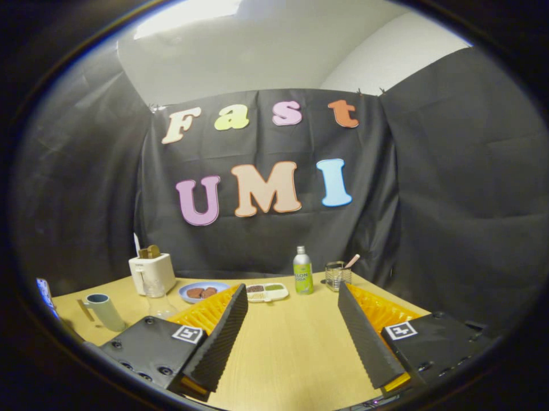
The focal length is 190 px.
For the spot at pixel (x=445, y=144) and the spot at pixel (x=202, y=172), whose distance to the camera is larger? spot at pixel (x=202, y=172)
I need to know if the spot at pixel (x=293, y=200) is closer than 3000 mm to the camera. yes
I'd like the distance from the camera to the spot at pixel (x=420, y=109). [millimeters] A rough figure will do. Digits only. 663
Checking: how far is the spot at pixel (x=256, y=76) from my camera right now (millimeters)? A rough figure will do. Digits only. 1276
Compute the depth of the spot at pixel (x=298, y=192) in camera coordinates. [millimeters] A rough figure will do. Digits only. 1049
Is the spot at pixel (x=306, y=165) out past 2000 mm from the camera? no
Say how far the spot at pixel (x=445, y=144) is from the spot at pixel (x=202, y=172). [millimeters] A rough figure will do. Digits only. 1380
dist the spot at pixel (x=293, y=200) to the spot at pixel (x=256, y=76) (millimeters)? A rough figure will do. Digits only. 1337
